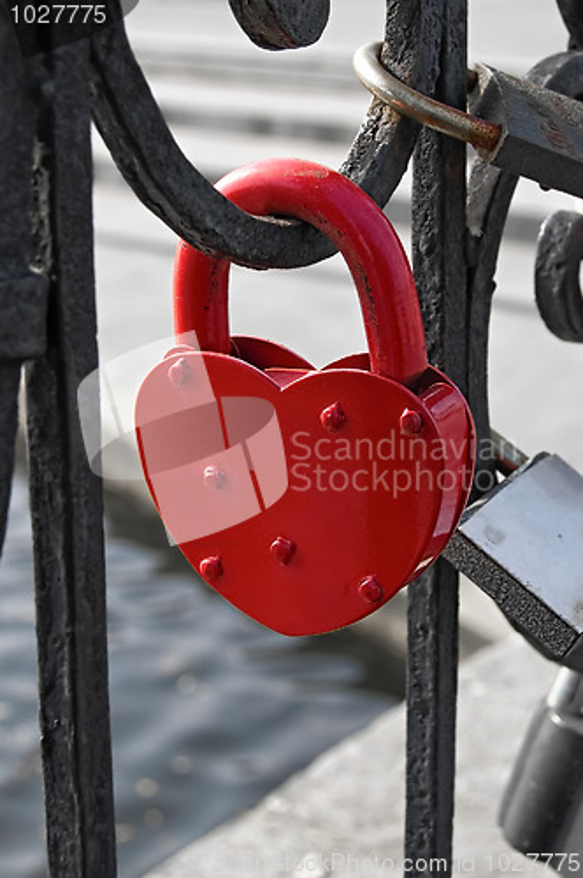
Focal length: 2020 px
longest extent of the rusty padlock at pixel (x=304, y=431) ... 104mm.
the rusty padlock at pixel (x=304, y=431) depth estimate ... 448mm.
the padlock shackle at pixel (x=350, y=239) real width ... 52mm.
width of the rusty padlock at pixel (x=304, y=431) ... 73mm.
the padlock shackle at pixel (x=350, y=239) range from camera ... 435mm.
